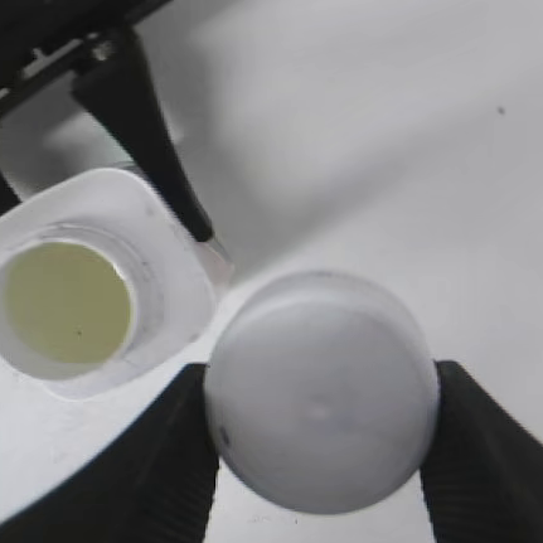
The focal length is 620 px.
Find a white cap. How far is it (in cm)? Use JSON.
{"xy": [323, 391], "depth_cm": 10.3}
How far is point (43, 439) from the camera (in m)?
0.270
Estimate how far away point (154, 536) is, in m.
0.079
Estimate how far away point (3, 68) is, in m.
0.186
